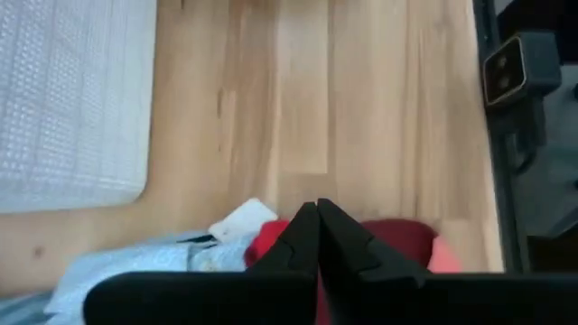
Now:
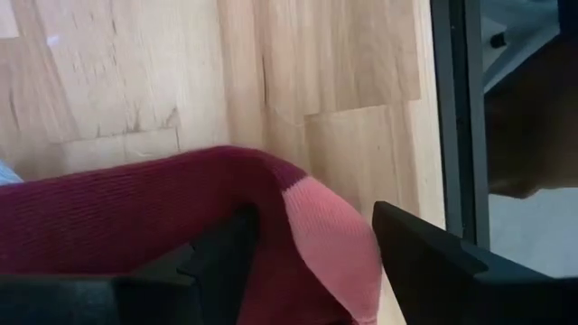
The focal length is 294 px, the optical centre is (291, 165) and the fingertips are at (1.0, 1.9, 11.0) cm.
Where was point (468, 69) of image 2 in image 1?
[512, 210]
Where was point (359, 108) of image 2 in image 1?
[458, 220]
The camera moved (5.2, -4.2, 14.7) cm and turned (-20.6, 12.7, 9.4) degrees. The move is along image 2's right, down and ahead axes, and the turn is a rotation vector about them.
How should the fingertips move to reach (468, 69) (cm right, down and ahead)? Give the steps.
In image 1: (512, 210)
Lens distortion: too large to triangulate
Estimated depth ≈ 10.6 cm
Right of the camera = (x − centre x) × depth ÷ focal length = (468 − 291) × 10.6 ÷ 294 = 6.4 cm
Down from the camera = (y − centre y) × depth ÷ focal length = (69 − 165) × 10.6 ÷ 294 = -3.5 cm
From the fingertips = (right, down, depth) − fingertips = (6.4, -3.5, 10.6) − (1.0, 1.9, 11.0) = (5.4, -5.4, -0.4) cm
Between the fingers? no
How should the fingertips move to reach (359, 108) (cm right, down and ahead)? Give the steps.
In image 1: (458, 220)
Lens distortion: small, but there's too little parallax to triangulate reliably
Estimated depth ≈ 10.2 cm
Right of the camera = (x − centre x) × depth ÷ focal length = (359 − 291) × 10.2 ÷ 294 = 2.4 cm
Down from the camera = (y − centre y) × depth ÷ focal length = (108 − 165) × 10.2 ÷ 294 = -2.0 cm
From the fingertips = (right, down, depth) − fingertips = (2.4, -2.0, 10.2) − (1.0, 1.9, 11.0) = (1.4, -3.9, -0.8) cm
Between the fingers? no
